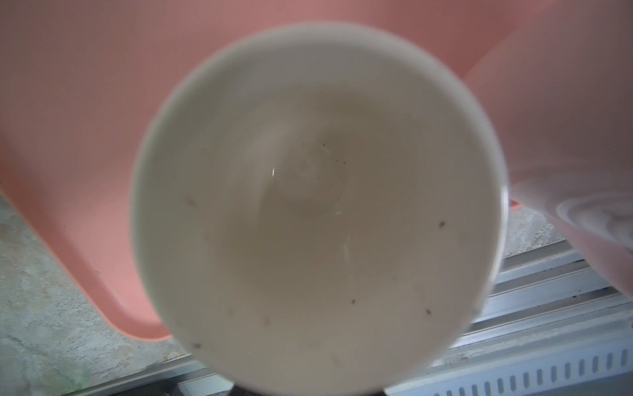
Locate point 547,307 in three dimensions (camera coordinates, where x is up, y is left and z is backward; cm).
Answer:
(-7.3, -19.7, -18.0)

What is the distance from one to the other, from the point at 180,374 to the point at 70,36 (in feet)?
0.81

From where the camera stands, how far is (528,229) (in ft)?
0.53

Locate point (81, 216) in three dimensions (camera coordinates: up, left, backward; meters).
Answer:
(-0.004, 0.161, -0.159)

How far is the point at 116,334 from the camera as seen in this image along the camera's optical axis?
19.2 centimetres

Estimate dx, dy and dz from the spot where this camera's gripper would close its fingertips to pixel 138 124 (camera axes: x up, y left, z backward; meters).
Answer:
(0.102, 0.106, -0.047)

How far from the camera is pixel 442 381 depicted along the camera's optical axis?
0.20 meters

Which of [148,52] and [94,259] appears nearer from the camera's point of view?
[148,52]

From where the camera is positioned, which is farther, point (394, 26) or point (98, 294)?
point (98, 294)

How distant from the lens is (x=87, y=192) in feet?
0.51

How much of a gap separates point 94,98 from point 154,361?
0.20m

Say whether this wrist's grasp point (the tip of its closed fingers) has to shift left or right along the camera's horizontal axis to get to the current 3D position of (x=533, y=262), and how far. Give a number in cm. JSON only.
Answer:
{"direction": "right", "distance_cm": 17.4}

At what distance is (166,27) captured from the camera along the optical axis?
0.414 feet

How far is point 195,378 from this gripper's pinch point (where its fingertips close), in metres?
0.18

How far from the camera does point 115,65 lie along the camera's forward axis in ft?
0.43

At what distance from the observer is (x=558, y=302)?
7.01 inches

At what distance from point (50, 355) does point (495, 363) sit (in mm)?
396

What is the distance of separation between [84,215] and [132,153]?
59 millimetres

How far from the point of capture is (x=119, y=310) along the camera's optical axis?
0.584 ft

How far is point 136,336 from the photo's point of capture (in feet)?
0.57

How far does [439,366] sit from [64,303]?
322 mm

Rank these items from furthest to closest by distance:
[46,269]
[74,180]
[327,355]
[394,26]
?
[46,269] → [74,180] → [394,26] → [327,355]

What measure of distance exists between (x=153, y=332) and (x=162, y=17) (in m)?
0.21

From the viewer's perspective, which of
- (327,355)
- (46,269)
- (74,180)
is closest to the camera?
(327,355)

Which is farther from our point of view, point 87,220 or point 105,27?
point 87,220

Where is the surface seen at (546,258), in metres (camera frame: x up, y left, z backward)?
(-0.033, -0.182, -0.167)

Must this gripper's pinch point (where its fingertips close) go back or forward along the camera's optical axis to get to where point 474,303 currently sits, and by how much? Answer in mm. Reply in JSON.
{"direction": "back", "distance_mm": 38}
